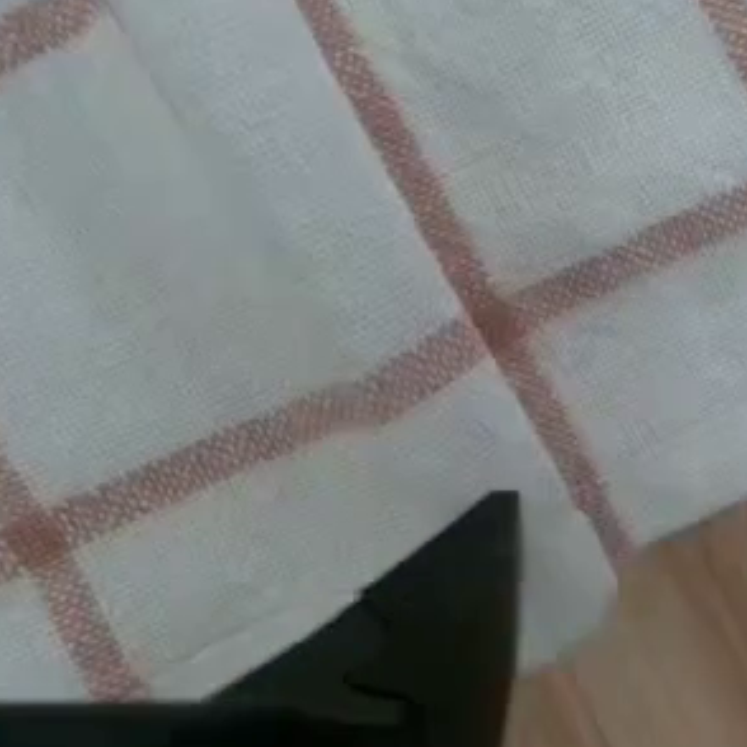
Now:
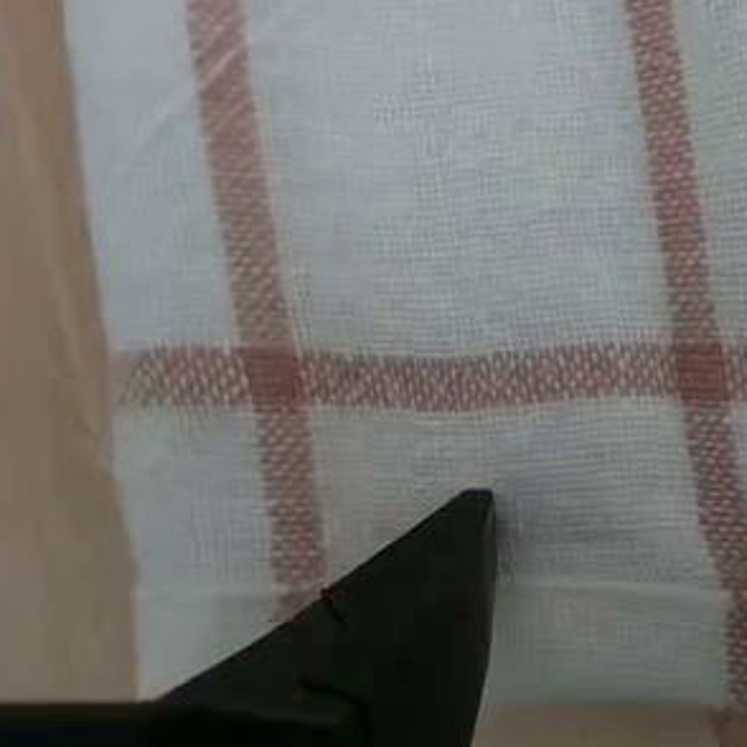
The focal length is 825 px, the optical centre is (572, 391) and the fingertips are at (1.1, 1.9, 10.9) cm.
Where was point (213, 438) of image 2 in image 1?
[6, 613]
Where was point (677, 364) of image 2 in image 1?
[313, 416]
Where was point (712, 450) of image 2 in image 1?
[367, 473]
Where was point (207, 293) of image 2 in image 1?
out of view
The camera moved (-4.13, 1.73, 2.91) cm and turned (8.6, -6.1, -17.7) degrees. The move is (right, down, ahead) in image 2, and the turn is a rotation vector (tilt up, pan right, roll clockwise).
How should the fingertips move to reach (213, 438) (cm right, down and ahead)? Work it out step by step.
Match in image 1: (6, 613)
Lens distortion: small
Corrected for the turn = (6, 613) rotated by (-8.6, 6.1, 17.7) degrees = (52, 562)
Shift in x = 52 - 213 = -161 px
Pixels from centre = 52 - 572 = -520 px
Depth = (focal length * move right - pixels from centre * move ahead) / shift = (825 * (-4.13) - (-520) * 2.91) / (-161) = (-3407.25 - (-1513.2)) / (-161) = -1894.05 / (-161) = 11.8 cm
Right of the camera = (x - centre x) * depth / focal length = (213 - 572) * 11.8 / 825 = -5.1 cm
Down from the camera = (y - centre y) * depth / focal length = (438 - 391) * 11.8 / 825 = 0.7 cm
Offset = (right, down, depth) - fingertips = (-5.1, 0.7, 11.8) - (1.1, 1.9, 10.9) = (-6.2, -1.2, 0.9) cm
Between the fingers? no
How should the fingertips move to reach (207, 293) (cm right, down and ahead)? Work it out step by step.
Match in image 1: out of view, so can't triangulate
Depth: about 11.6 cm
Right of the camera = (x - centre x) * depth / focal length = (207 - 572) * 11.6 / 825 = -5.1 cm
Down from the camera = (y - centre y) * depth / focal length = (293 - 391) * 11.6 / 825 = -1.4 cm
Offset = (right, down, depth) - fingertips = (-5.1, -1.4, 11.6) - (1.1, 1.9, 10.9) = (-6.2, -3.3, 0.7) cm
Between the fingers? no
